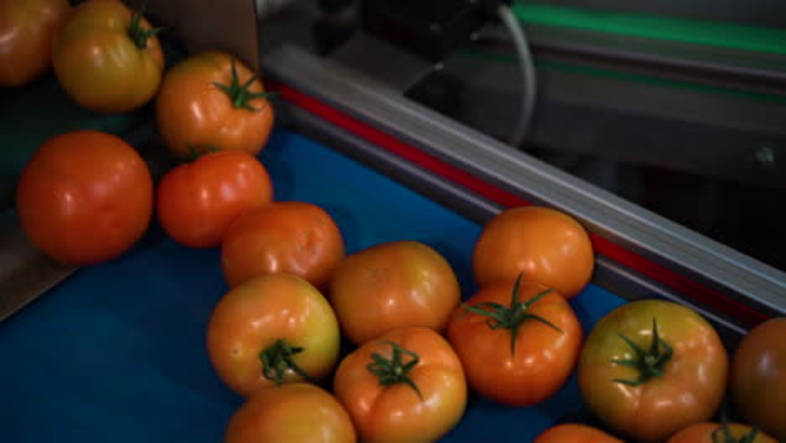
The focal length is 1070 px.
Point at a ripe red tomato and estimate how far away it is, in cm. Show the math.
Location: (84, 197)
Edges: (22, 227), (146, 168)
Apparent size = sqrt((146 - 22)^2 + (227 - 168)^2) = 137 px
True size: about 7.7 cm
Distance from the camera = focal length * true size / apparent size = 1070 * 7.7 / 137 = 60.1 cm
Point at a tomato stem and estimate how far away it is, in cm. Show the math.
Location: (511, 312)
Edges: (464, 307), (561, 329)
Apparent size = sqrt((561 - 464)^2 + (329 - 307)^2) = 99 px
True size: about 5.1 cm
Distance from the camera = focal length * true size / apparent size = 1070 * 5.1 / 99 = 55.1 cm
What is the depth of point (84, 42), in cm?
63.2
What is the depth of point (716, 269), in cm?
60.2
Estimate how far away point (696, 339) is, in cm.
52.9
